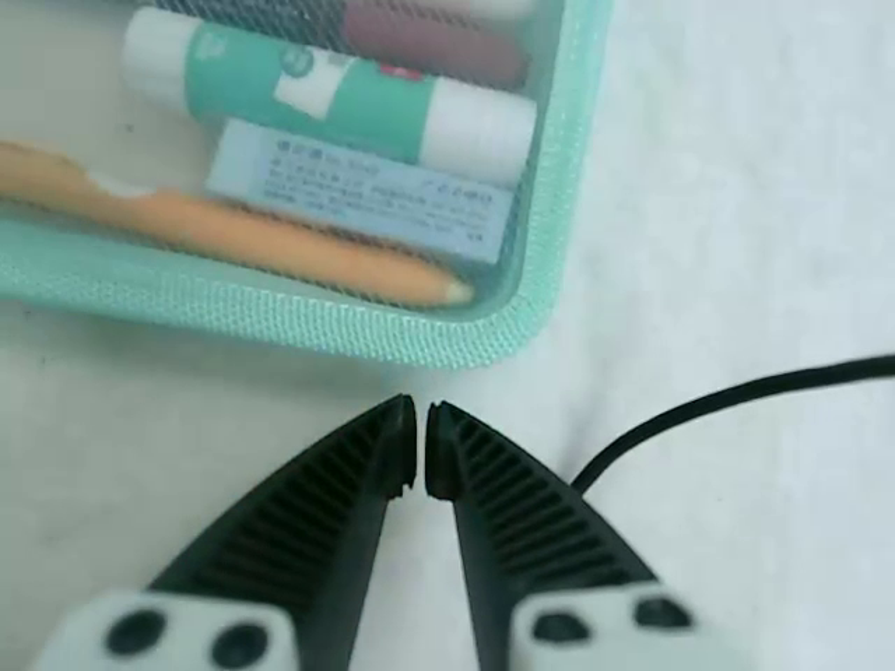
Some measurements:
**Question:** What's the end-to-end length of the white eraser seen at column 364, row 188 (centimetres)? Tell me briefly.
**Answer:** Estimated 8 centimetres.

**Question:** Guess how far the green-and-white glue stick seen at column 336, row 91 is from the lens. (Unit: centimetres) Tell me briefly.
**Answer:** The camera is 16 centimetres from the green-and-white glue stick seen at column 336, row 91.

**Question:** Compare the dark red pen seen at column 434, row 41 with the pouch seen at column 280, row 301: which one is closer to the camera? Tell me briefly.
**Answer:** I'd say the pouch.

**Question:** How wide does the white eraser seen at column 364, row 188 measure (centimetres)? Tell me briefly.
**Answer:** roughly 2 centimetres

